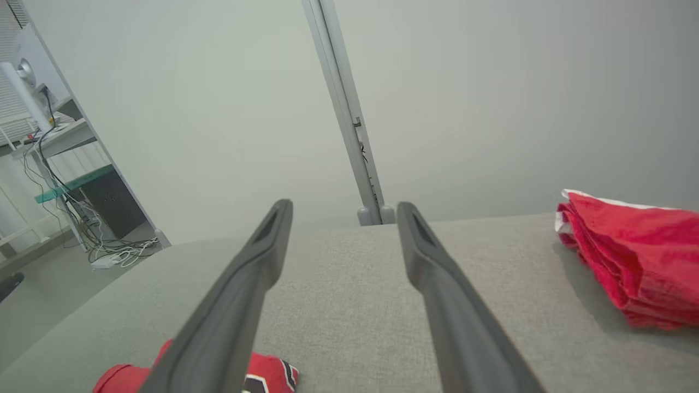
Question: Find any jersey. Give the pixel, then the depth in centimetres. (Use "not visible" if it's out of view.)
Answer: x=272, y=370, 21.9 cm

